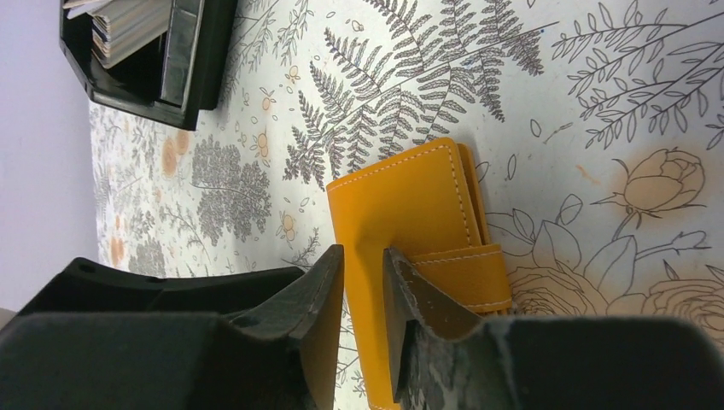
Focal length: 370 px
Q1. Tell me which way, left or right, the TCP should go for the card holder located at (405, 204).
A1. right

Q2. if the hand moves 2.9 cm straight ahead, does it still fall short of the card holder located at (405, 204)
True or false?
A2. False

